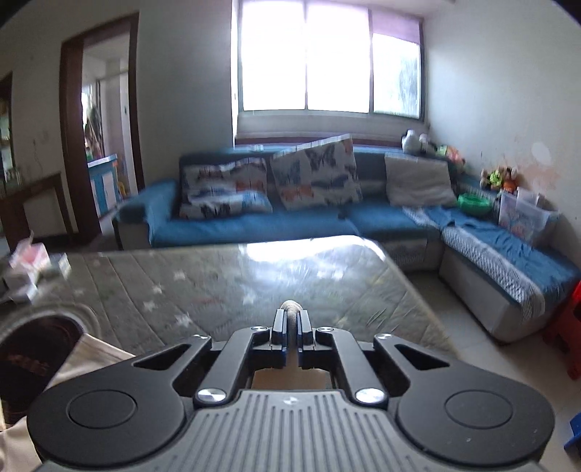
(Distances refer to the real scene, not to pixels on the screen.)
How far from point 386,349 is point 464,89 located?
2.745 metres

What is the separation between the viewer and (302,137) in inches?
90.57

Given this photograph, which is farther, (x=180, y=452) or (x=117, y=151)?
(x=117, y=151)

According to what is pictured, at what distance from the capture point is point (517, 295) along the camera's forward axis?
2.844 ft

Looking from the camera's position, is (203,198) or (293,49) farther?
(293,49)

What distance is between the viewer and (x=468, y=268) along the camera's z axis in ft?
4.053

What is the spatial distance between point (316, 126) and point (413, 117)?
3.749 feet

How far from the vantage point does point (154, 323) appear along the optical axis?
0.325m

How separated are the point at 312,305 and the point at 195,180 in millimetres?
1592

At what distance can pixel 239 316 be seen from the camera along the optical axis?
348mm

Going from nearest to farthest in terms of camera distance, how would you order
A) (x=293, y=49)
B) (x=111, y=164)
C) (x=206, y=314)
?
(x=206, y=314) < (x=293, y=49) < (x=111, y=164)

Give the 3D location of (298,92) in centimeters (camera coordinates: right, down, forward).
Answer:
(7.4, -159.6, 236.2)

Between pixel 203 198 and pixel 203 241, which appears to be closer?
pixel 203 241

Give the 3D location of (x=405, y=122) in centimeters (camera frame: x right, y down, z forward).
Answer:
(122.7, -138.6, 246.4)

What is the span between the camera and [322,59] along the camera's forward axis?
7.234 ft

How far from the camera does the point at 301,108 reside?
2440 mm

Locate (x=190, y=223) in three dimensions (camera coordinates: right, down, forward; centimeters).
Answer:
(-57.9, -16.4, 147.4)

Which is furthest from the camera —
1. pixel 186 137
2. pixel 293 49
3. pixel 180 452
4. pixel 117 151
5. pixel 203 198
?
pixel 117 151

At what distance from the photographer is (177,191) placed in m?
1.680

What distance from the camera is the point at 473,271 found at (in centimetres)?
119.6

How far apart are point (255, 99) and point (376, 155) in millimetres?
1355

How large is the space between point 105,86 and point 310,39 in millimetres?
3097

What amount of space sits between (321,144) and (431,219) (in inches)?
35.36
